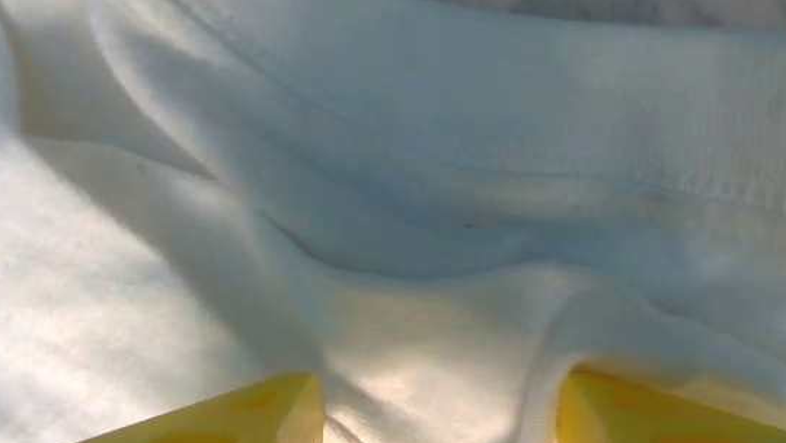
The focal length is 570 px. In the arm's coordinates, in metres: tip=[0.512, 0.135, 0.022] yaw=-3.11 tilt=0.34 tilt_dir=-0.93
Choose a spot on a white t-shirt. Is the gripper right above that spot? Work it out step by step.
White t-shirt: at (443, 372)
Going straight down, the gripper lands at: (438, 399)
Gap right in the image ≈ 0.001 m
Gap up in the image ≈ 0.005 m
Image right, in the arm's axes = (cos(yaw), sin(yaw)) = (cos(-3.11), sin(-3.11)) = (-1.000, -0.032)
Image up, in the arm's axes = (-sin(yaw), cos(yaw)) = (0.032, -1.000)
Move = gap right × image right + gap up × image up = 0.001 × (-1.000, -0.032) + 0.005 × (0.032, -1.000) = (-0.001, -0.005) m
Target = tip + move = (0.512, 0.135) + (-0.001, -0.005) = (0.511, 0.130) m
Distance to move = √((-0.001)² + (-0.005)²) = 0.005 m
Lined up (within 0.02 m)? 0.005 < 0.02, so yes
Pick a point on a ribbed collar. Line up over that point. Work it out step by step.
Ribbed collar: at (574, 124)
Going straight down, the gripper lands at: (438, 399)
Gap right in the image ≈ 0.020 m
Gap up in the image ≈ 0.044 m
Image right, in the arm's axes = (cos(yaw), sin(yaw)) = (cos(-3.11), sin(-3.11)) = (-1.000, -0.032)
Image up, in the arm's axes = (-sin(yaw), cos(yaw)) = (0.032, -1.000)
Move = gap right × image right + gap up × image up = 0.020 × (-1.000, -0.032) + 0.044 × (0.032, -1.000) = (-0.019, -0.045) m
Target = tip + move = (0.512, 0.135) + (-0.019, -0.045) = (0.493, 0.090) m
Distance to move = √((-0.019)² + (-0.045)²) = 0.049 m
Lined up before the move (within 0.02 m)? 0.049 ≥ 0.02, so no
